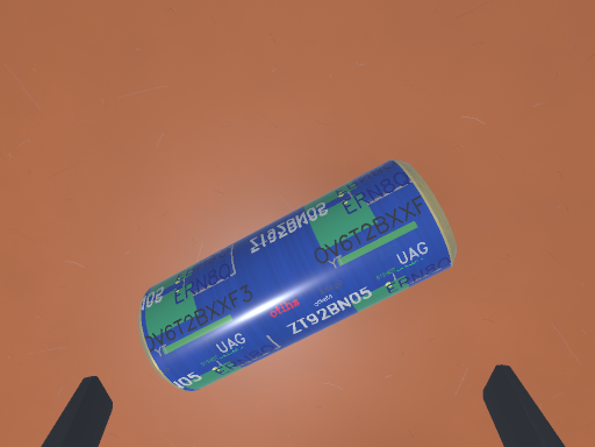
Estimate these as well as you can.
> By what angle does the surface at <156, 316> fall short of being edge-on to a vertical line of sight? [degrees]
52
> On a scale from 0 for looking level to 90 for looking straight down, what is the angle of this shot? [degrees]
81
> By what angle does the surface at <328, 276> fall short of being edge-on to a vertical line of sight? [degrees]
90
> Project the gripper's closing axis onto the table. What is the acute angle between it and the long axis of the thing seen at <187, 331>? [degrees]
27
